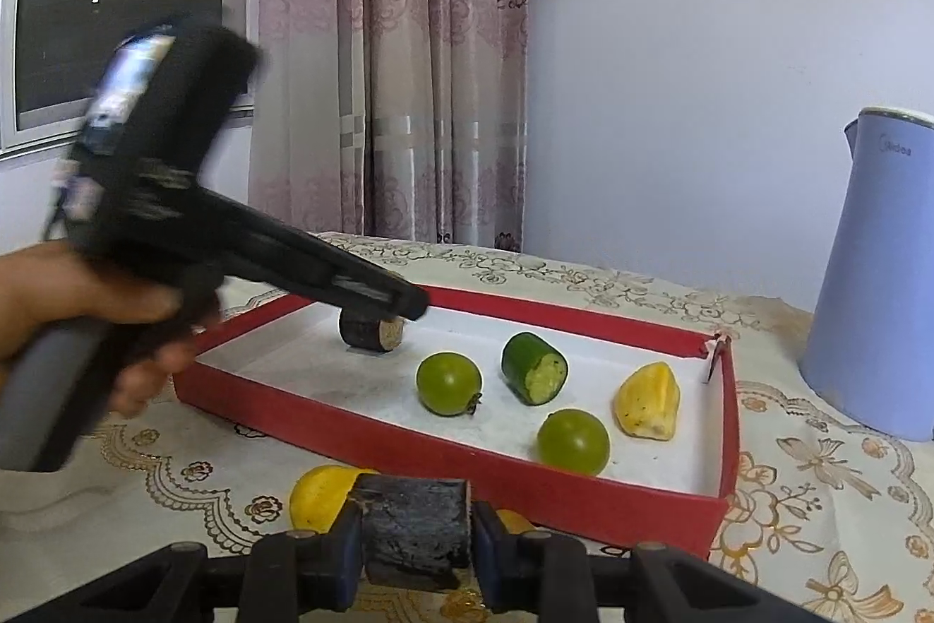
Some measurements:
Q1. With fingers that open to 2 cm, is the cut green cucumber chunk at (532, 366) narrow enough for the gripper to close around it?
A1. no

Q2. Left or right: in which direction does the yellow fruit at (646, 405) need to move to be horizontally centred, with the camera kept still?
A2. left

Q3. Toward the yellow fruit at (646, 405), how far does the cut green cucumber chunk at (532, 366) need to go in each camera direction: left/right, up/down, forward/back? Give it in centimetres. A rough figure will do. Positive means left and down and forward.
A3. (-6, 2, -3)

